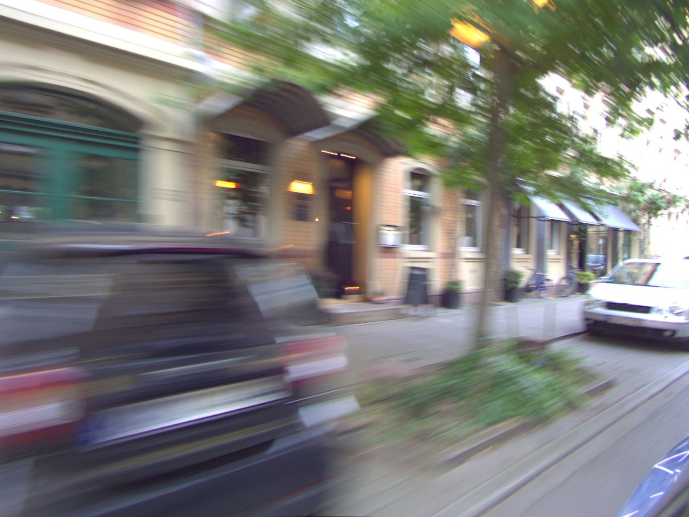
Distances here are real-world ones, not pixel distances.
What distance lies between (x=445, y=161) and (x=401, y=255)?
8.52 ft

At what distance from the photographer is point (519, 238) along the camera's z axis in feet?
44.7

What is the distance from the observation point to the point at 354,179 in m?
9.02

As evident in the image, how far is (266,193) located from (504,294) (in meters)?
7.63

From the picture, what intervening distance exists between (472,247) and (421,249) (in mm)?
2144

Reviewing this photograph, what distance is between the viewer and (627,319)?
719 centimetres

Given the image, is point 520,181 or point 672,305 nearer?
point 672,305

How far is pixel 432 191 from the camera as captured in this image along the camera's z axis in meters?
10.2

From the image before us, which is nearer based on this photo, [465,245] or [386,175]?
[386,175]

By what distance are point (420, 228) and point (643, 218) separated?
1477cm

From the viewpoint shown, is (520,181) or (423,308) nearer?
(423,308)

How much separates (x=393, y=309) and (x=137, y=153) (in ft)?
16.6

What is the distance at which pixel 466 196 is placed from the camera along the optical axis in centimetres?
1110

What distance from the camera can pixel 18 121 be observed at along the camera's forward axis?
4.90 m

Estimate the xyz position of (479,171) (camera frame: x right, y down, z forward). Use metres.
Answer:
(3.49, -2.17, 11.25)

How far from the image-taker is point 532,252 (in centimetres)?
1317

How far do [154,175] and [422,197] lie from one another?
20.2ft

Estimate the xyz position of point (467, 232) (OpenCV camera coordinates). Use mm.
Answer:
(2984, -599, 10570)

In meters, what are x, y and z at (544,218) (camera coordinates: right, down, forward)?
(6.16, -1.19, 13.47)

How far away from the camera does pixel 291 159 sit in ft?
24.3

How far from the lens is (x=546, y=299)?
12246mm

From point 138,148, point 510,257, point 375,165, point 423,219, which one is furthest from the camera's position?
point 510,257

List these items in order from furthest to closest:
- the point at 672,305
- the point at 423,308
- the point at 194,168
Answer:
the point at 423,308 > the point at 672,305 > the point at 194,168
